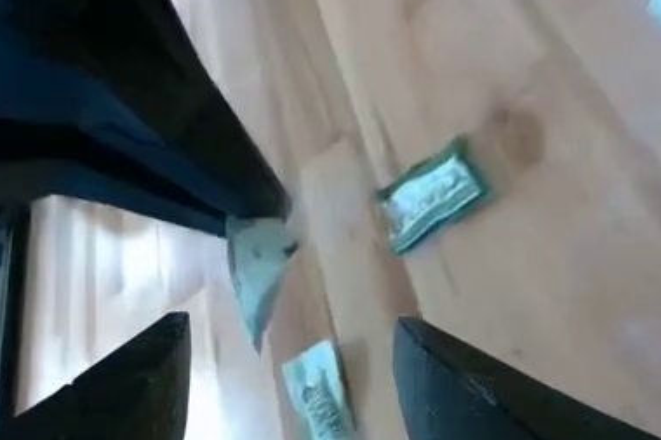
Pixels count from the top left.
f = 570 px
1. what depth is the green packet located at 437,193 at
(A) 237 millimetres
(B) 452 millimetres
A
2. The green packet located at 437,193, length end to end?
(A) 44 millimetres
(B) 22 millimetres
A
